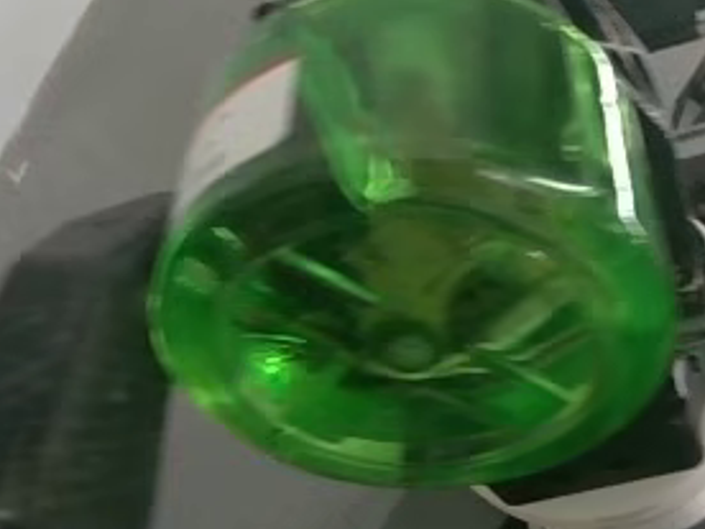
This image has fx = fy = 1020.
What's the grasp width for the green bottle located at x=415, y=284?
Around 4.9 centimeters, I'd say.

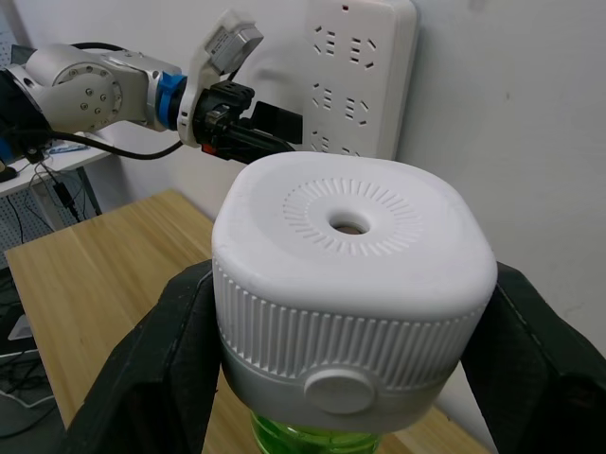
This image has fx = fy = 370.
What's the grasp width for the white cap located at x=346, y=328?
Around 4.8 centimeters, I'd say.

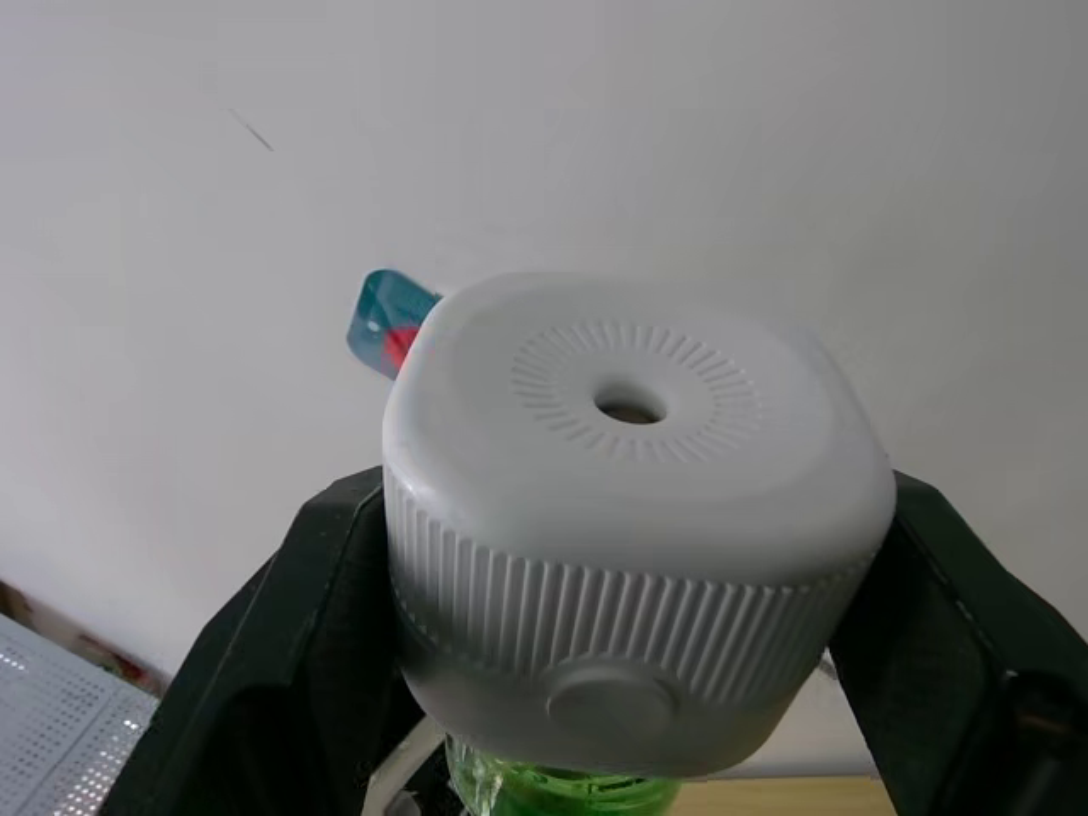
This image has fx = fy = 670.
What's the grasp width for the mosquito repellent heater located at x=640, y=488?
Around 5.0 centimeters, I'd say.

